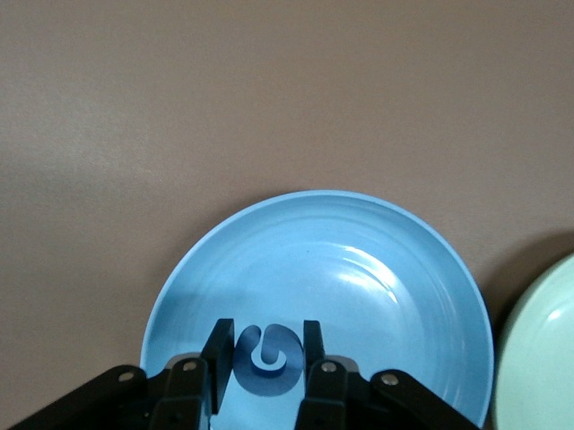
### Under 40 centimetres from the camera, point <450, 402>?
Yes.

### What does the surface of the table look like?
It is a plain brownish surface with a soft sheen and no bold pattern.

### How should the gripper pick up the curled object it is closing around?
Squeeze gently from both sides.

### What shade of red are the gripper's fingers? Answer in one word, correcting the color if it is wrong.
Black

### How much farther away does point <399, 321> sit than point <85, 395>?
11.8 centimetres.

